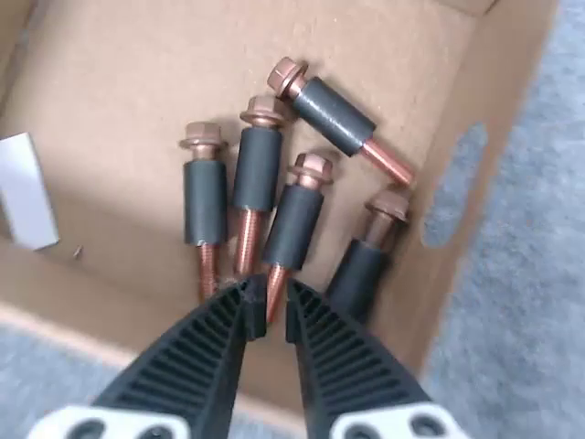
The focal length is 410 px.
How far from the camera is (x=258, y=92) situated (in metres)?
0.186

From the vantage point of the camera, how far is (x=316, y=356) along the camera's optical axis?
9.7cm

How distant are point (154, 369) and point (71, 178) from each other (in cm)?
12.3

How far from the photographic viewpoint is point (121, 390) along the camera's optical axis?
0.266 ft

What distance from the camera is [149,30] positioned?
0.603ft

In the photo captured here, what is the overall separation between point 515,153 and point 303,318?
14.1cm

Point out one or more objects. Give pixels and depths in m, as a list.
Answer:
- black sleeve (207, 202): 0.166 m

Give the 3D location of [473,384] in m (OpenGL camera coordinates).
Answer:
(0.078, -0.074, -0.187)

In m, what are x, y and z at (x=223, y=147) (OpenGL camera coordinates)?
(-0.032, 0.030, -0.172)

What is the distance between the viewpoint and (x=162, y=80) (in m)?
0.183

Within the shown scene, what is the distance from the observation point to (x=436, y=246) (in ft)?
0.460

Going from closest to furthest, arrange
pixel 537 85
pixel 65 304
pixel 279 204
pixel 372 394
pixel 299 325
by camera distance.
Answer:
pixel 372 394, pixel 299 325, pixel 65 304, pixel 279 204, pixel 537 85

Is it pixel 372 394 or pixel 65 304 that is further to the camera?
pixel 65 304

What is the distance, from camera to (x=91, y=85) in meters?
0.181

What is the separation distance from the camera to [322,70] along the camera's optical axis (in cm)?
18.8

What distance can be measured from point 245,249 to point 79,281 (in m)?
0.065

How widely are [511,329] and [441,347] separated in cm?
3.3

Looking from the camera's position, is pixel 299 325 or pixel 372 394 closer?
pixel 372 394
